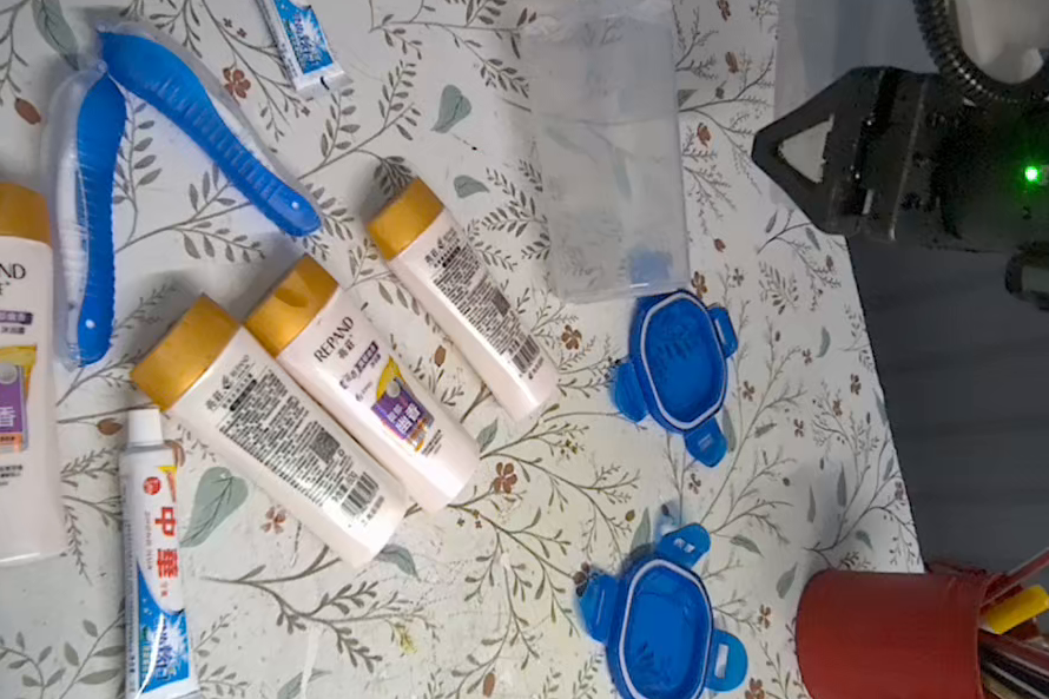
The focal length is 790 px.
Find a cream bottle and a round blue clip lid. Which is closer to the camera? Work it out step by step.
Cream bottle: pixel (314, 330), depth ≈ 32.4 cm
Round blue clip lid: pixel (667, 384), depth ≈ 48.6 cm
Depths: 32.4 < 48.6
Closer: cream bottle
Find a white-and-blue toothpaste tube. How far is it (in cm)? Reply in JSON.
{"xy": [157, 688], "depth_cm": 28.3}
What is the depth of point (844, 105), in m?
0.329
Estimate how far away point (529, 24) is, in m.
0.430
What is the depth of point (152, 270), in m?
0.312
